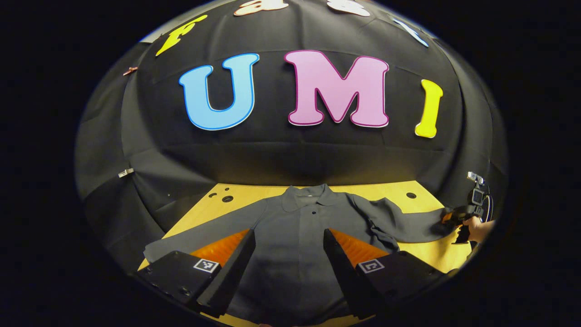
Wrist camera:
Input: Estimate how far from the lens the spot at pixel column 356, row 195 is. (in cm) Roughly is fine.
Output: I'd say 50 cm.
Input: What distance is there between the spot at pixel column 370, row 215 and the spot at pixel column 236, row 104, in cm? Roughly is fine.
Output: It comes to 61 cm.
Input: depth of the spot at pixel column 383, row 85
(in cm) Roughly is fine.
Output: Estimated at 32 cm.
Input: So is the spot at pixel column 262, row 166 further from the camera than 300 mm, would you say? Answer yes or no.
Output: Yes
